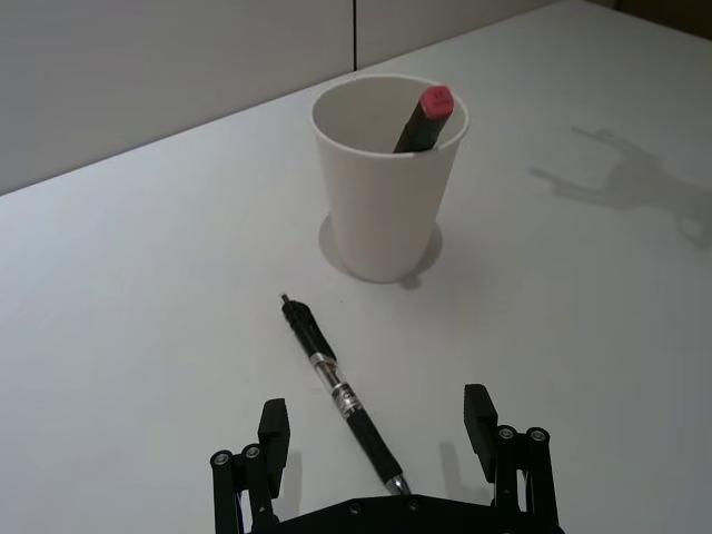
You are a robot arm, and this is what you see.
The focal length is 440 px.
- greater camera distance (the point at (523, 393), the point at (196, 480)): the point at (523, 393)
- greater camera distance (the pen holder at (384, 200), the point at (32, 30)): the point at (32, 30)
- greater camera distance (the point at (525, 349), the point at (68, 21)): the point at (68, 21)
- greater camera distance (the point at (166, 343), the point at (365, 441)): the point at (166, 343)
- point-to-point distance the pen holder at (384, 200)–the point at (525, 349): 13.5 cm
- d(the point at (196, 480), the point at (32, 30)): 33.4 cm
- line length the point at (68, 21) to the point at (166, 343): 25.8 cm
